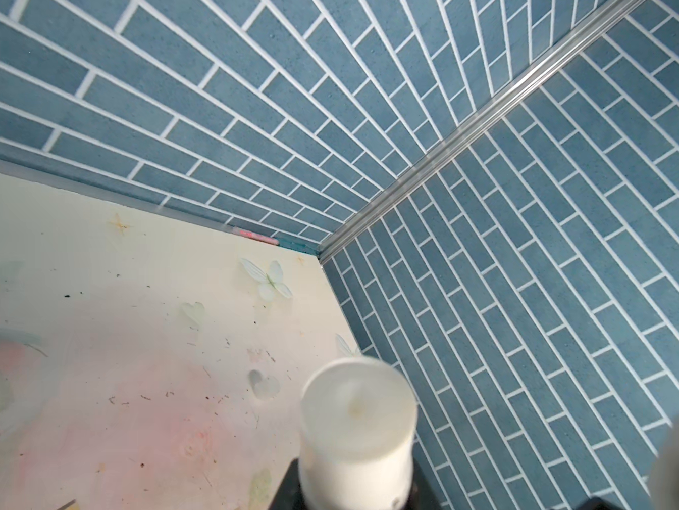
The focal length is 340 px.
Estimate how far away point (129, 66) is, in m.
0.36
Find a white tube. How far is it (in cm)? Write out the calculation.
Pixel: (359, 410)
Endpoints: (300, 452), (411, 456)
Size in the image = sqrt((411 - 300)^2 + (456 - 452)^2) = 111 px
Real size: about 2.2 cm
Distance from the camera = focal length * real size / size in the image = 340 * 2.2 / 111 = 6.7 cm
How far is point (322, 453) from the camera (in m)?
0.06
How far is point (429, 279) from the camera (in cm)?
75.9
